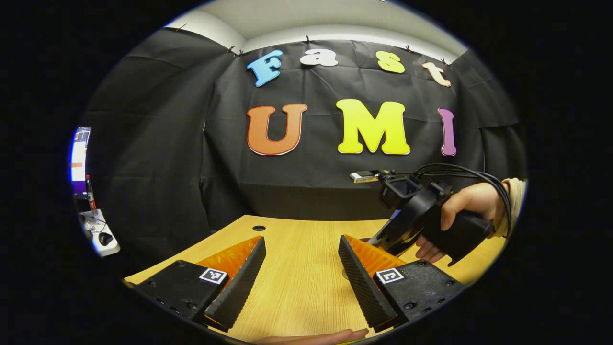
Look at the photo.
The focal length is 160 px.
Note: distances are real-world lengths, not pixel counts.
Going straight from point [356, 149] to point [307, 216] covers 0.40 m.
A string stretched from point [227, 189] to point [216, 264] would measure 0.67 m.
A straight line from point [235, 281] to point [393, 92] would be 0.92 m long.
The distance from the camera to point [227, 189] is 0.67 m.
In camera coordinates, point [216, 264] has a depth of 0.08 m.
The range from the camera to point [235, 281] is 0.07 m.
